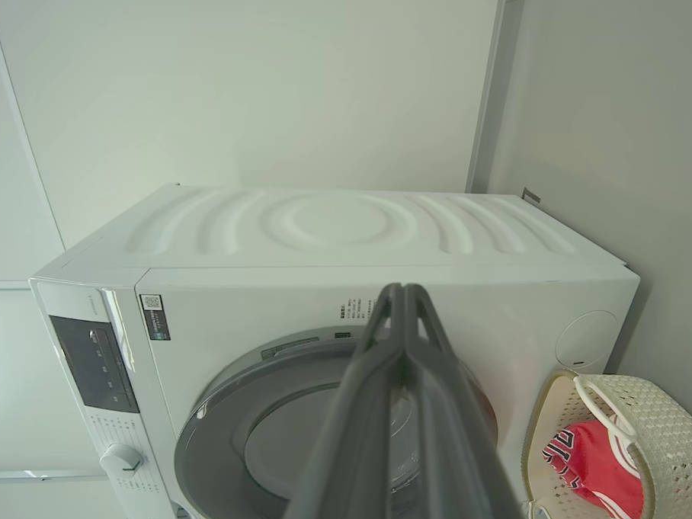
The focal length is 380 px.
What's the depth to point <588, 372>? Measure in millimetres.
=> 478 mm, roughly.
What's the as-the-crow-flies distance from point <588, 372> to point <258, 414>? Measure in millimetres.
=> It comes to 452 mm.
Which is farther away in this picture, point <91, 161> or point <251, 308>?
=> Point <91, 161>.
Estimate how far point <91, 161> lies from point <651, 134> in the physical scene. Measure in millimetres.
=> Roughly 1081 mm in a straight line.
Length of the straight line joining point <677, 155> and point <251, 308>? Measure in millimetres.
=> I get 543 mm.
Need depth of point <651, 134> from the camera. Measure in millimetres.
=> Approximately 466 mm.
